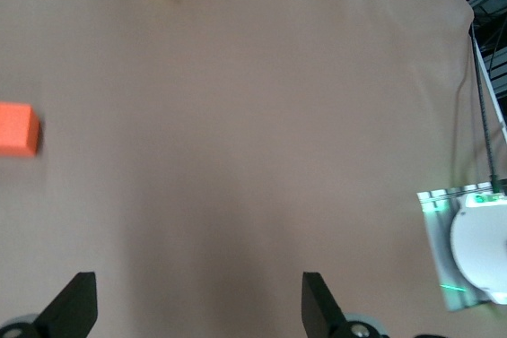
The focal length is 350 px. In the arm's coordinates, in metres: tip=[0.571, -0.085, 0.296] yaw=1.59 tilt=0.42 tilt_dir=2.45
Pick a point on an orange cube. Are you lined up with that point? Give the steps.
Orange cube: at (9, 124)
Where the gripper would land: (150, 248)
Offset right in the image ≈ -0.164 m
Offset up in the image ≈ 0.142 m
Image right, in the arm's axes = (cos(yaw), sin(yaw)) = (cos(1.59), sin(1.59)) = (-0.019, 1.000)
Image up, in the arm's axes = (-sin(yaw), cos(yaw)) = (-1.000, -0.019)
Move = offset right · image right + offset up · image up = -0.164 · (-0.019, 1.000) + 0.142 · (-1.000, -0.019) = (-0.139, -0.167) m
Goal = tip + move = (0.571, -0.085) + (-0.139, -0.167) = (0.432, -0.252) m
Length of the move = √((-0.139)² + (-0.167)²) = 0.217 m
Lined up (within 0.02 m)? 0.217 ≥ 0.02, so no
